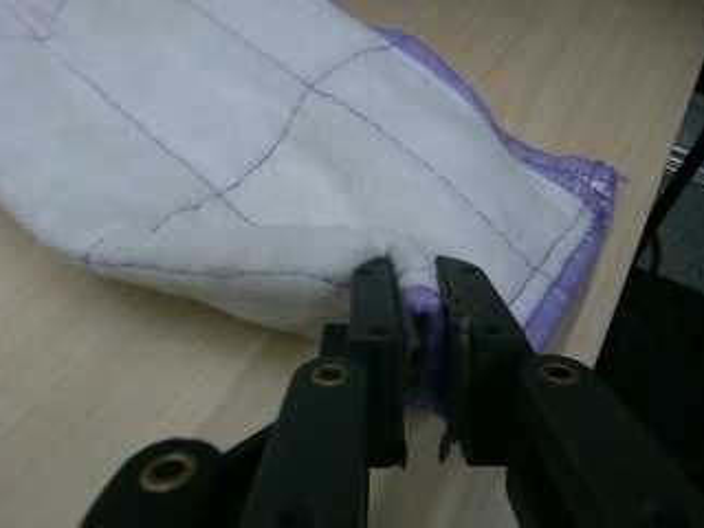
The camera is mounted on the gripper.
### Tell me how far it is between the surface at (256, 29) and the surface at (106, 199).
7.8 centimetres

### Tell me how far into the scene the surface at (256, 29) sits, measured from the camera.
15.4 centimetres

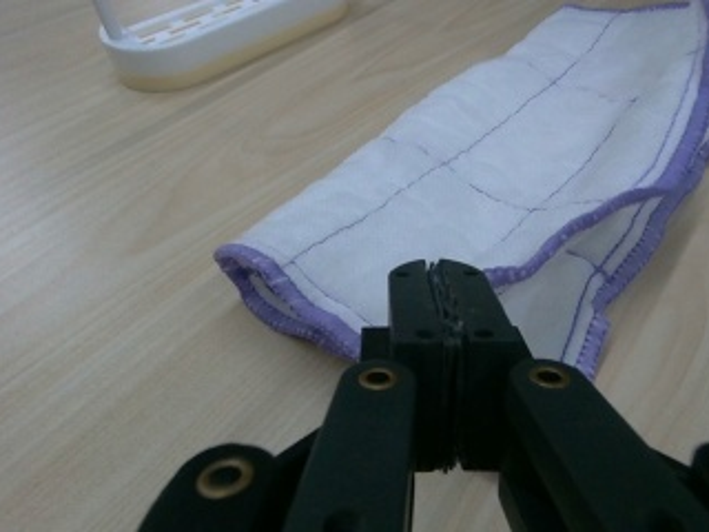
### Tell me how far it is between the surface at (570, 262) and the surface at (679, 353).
4.9 centimetres

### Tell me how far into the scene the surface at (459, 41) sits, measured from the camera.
30.9 centimetres

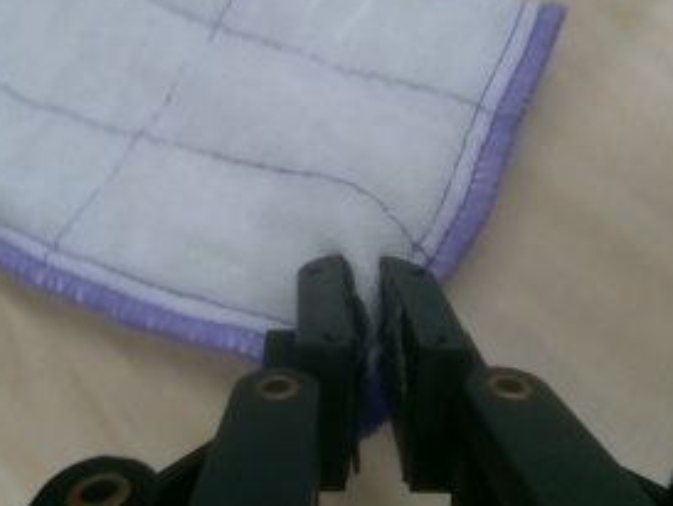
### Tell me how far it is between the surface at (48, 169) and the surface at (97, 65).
3.8 centimetres

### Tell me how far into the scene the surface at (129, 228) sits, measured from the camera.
11.2 centimetres

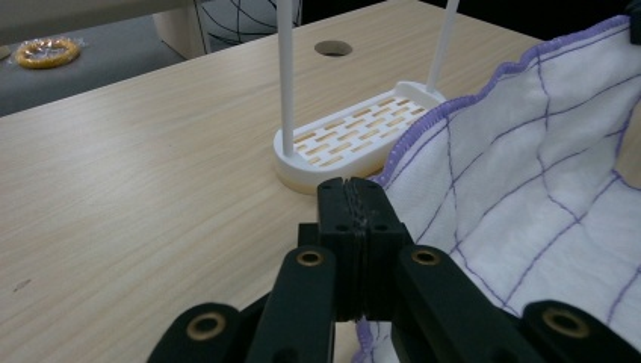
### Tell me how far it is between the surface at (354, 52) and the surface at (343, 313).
38.9 centimetres

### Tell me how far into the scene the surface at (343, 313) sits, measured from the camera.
8.2 centimetres

